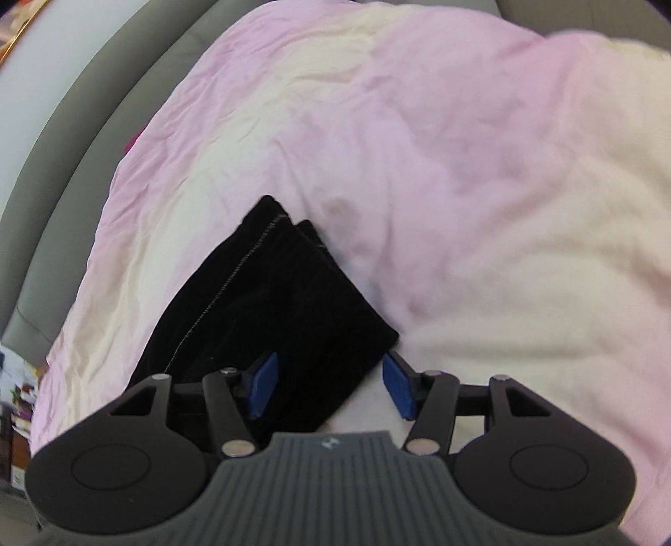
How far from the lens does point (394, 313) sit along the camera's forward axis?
7.43 inches

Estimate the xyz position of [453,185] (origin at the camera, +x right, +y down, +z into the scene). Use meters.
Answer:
(0.077, -0.065, 0.191)

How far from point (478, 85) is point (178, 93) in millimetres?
674

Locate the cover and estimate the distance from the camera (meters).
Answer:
(461, 167), 0.191 meters

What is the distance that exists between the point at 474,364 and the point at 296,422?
4.20 inches

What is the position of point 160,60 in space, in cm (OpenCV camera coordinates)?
(-58.1, -73.4, 71.0)

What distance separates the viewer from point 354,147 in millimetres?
256

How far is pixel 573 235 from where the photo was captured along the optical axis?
135 millimetres

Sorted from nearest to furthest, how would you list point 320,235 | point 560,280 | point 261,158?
point 560,280, point 320,235, point 261,158

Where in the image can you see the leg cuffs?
[276, 289]

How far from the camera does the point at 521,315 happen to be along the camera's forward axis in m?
0.145

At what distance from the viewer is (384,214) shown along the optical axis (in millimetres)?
215

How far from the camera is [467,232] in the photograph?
17.7cm

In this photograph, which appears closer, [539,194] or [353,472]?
[353,472]

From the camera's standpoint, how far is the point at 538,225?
150 millimetres

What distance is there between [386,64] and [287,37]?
30.4 centimetres

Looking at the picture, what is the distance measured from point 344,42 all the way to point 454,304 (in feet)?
1.343

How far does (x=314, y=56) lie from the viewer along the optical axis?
37.3cm

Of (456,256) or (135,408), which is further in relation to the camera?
(456,256)
